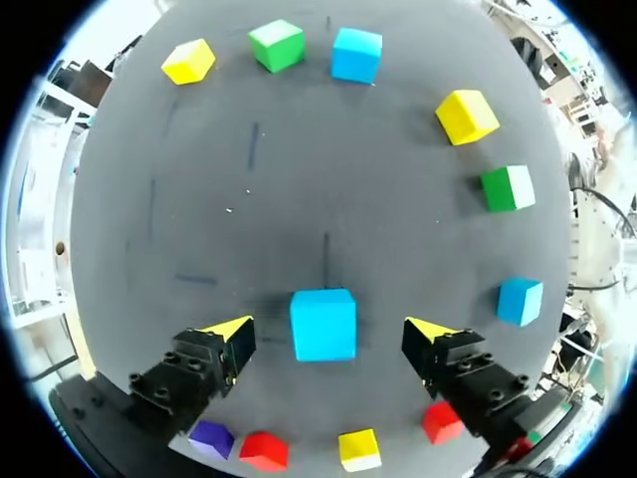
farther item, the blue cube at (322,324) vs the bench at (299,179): The bench.
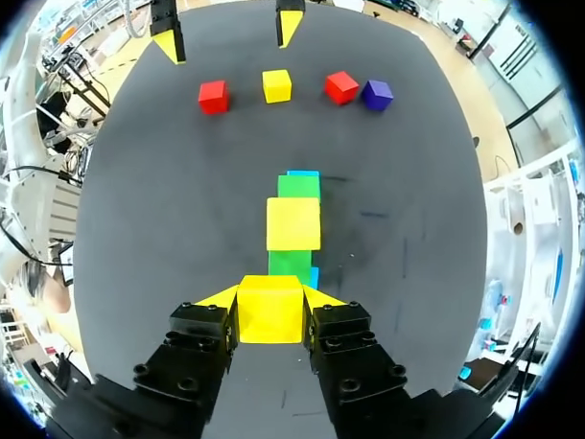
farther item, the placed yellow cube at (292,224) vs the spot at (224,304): The placed yellow cube at (292,224).
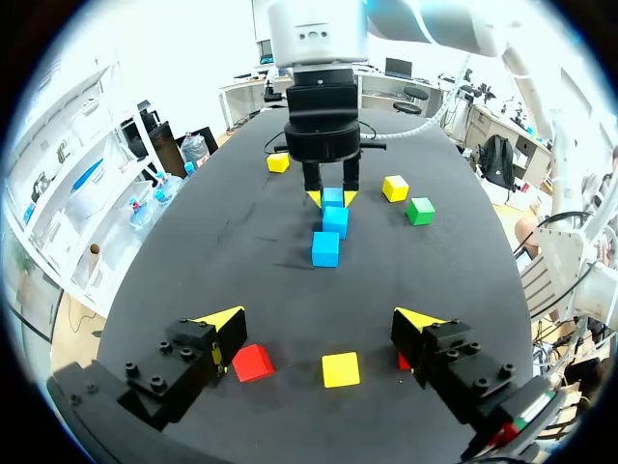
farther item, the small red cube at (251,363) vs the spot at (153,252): The spot at (153,252).
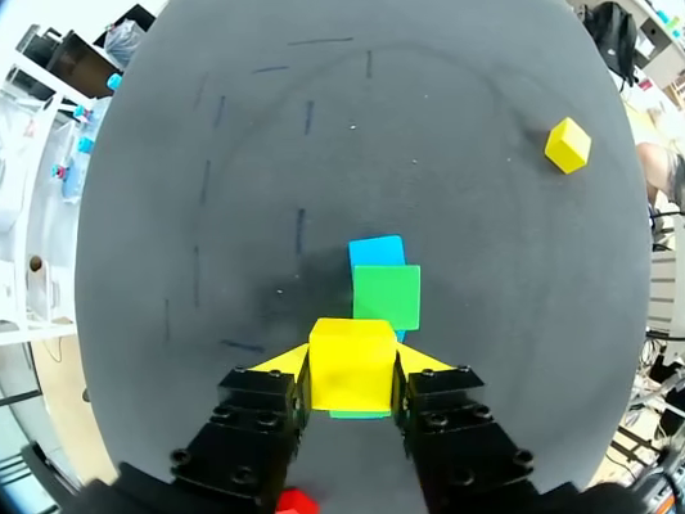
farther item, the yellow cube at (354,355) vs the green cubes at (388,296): The green cubes.
